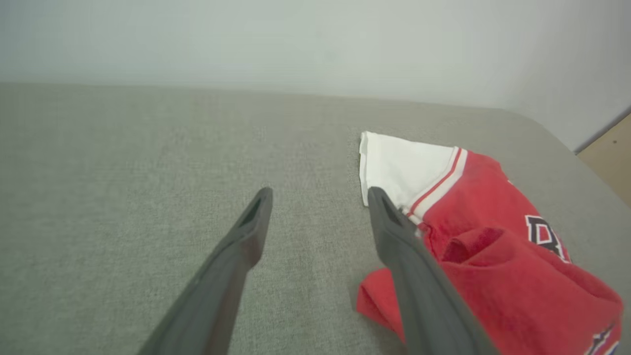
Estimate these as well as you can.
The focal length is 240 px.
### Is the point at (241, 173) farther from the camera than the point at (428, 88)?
No

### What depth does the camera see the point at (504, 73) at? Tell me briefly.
Estimated at 58.8 centimeters.

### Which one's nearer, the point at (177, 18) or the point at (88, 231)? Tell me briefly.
Pretty sure it's the point at (88, 231).

